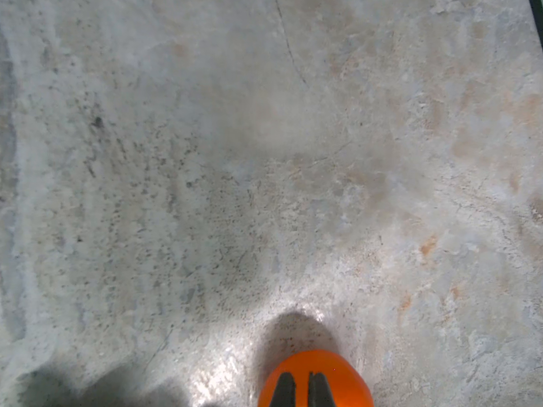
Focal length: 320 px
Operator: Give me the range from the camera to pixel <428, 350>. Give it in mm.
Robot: About 144 millimetres.
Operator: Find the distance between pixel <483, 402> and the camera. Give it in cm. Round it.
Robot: About 15 centimetres.
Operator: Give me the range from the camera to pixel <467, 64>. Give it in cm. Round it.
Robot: About 13 centimetres.
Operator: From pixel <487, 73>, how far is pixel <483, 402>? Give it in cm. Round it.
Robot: About 15 centimetres.
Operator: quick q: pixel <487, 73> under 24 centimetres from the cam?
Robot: Yes.
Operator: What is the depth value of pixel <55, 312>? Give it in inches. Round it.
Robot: About 4 inches.
